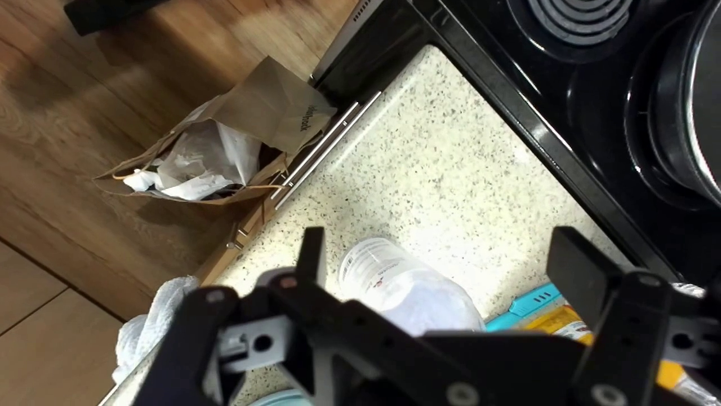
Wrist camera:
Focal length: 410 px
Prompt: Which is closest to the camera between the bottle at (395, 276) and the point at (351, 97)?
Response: the bottle at (395, 276)

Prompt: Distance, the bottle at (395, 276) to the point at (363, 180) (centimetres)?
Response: ~16.2 centimetres

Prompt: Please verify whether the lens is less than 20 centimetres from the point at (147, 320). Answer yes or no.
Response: no

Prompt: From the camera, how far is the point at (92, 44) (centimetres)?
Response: ~110.5 centimetres

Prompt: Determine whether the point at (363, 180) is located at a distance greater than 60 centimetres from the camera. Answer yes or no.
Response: no

